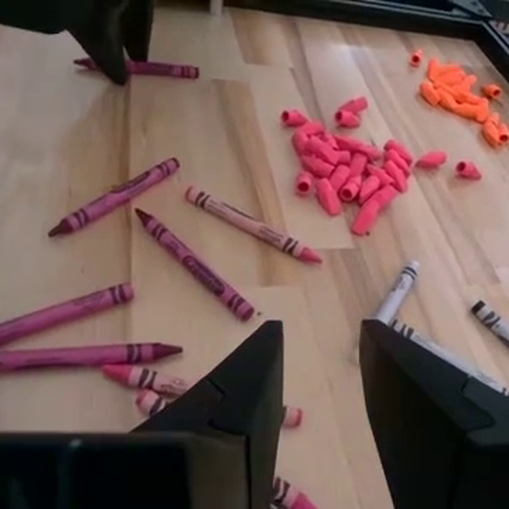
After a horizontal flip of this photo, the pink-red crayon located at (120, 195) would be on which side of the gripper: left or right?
right
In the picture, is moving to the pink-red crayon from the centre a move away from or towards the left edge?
towards
